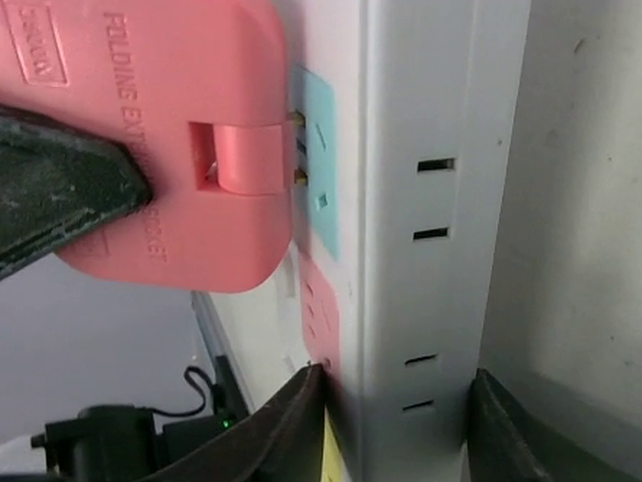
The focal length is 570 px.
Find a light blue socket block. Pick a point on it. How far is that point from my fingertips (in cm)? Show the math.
Where the fingertips would meet: at (398, 382), depth ≈ 14.9 cm
Light blue socket block: at (313, 95), depth ≈ 10.9 cm
Forward = object depth − fingertip depth = 10.9 − 14.9 = -4.0 cm
Right of the fingertips ≈ -1.6 cm
Down from the fingertips ≈ -6.0 cm
Distance = √(forward² + right² + down²) = √((-4.0)² + (-1.6)² + (-6.0)²) = 7.4 cm
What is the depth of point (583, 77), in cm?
11.6
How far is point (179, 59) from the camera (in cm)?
10.3
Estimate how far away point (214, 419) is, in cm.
49.0
